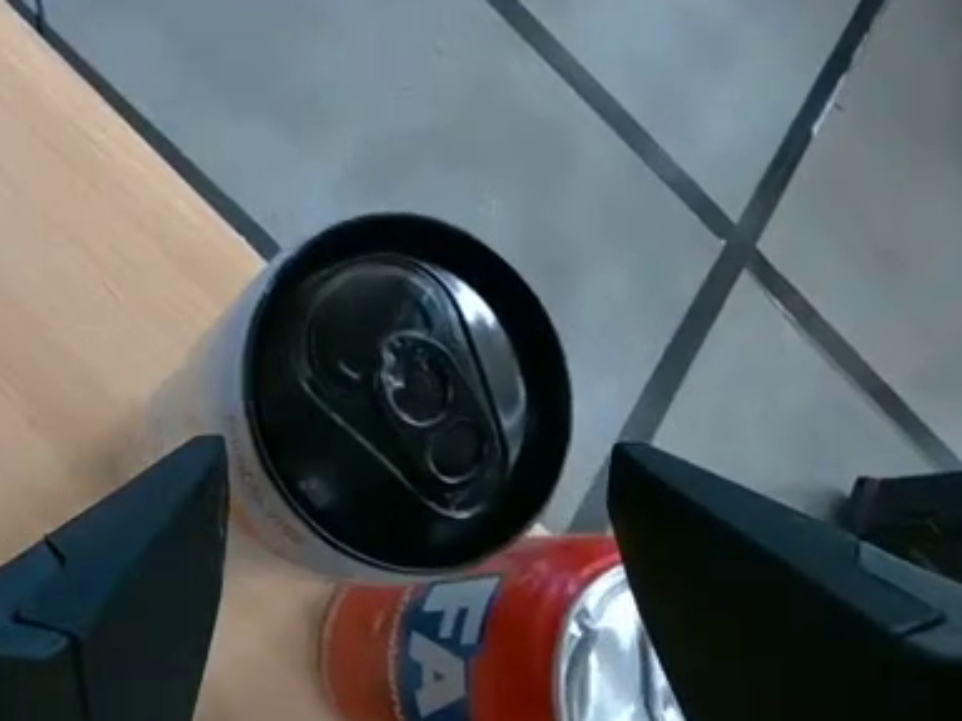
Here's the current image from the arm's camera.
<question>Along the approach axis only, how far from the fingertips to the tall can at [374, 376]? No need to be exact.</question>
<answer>0.01 m</answer>
